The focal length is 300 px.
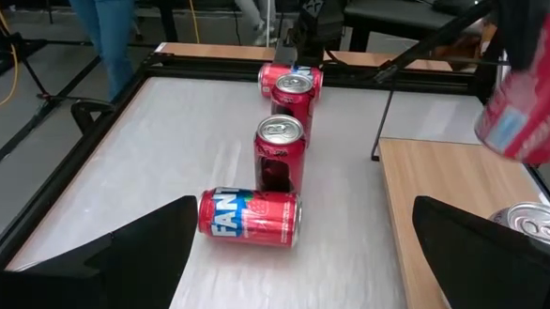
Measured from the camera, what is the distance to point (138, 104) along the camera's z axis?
59.9cm

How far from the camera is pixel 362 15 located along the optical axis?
0.835 metres

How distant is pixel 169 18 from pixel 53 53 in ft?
3.790

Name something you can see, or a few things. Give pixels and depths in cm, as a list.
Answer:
- red can (533, 89): 22.0 cm
- shelf (441, 186): 40.5 cm

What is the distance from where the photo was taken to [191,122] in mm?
563

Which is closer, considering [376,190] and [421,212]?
[421,212]

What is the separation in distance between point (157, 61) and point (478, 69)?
2.280ft

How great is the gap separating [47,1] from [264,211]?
12.439 feet

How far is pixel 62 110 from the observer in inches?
75.51

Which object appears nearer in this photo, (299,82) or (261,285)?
(261,285)

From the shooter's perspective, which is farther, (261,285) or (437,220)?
(261,285)

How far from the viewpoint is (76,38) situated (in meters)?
2.682

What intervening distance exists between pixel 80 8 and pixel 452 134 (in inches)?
69.06

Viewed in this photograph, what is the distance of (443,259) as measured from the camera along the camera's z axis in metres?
0.089

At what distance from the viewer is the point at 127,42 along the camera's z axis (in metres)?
1.540

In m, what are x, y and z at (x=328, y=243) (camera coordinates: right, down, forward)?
(0.068, 0.115, 0.392)

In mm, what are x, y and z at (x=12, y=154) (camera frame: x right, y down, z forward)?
(-1428, 0, 1632)

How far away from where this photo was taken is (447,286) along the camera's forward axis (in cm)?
8.8
